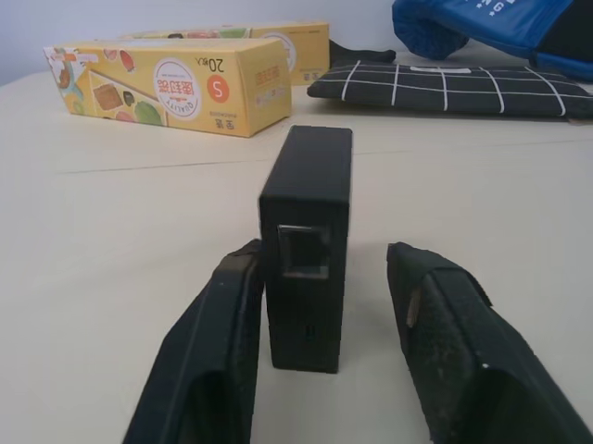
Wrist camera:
how long is the small black box at 306,194 actually, not in the image
In centimeters, please. No need to be exact.

approx. 7 centimetres

Report the depth value at the small black box at 306,194. In centimeters, please. No need to be exact.

approx. 8 centimetres

Not the length, the width: how wide is the small black box at 306,194 (centimeters)? No need to be exact.

approx. 2 centimetres

